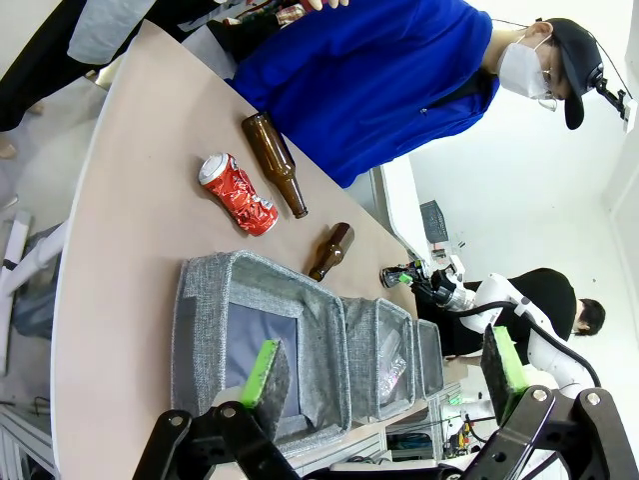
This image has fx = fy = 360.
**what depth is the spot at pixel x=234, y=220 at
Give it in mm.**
Approximately 504 mm.

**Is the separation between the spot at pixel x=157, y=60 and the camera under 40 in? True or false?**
True.

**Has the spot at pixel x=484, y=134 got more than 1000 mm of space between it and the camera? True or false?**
True.

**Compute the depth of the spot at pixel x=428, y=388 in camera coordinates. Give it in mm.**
Approximately 1076 mm.

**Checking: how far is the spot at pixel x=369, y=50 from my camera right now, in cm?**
Approximately 59.7 cm.

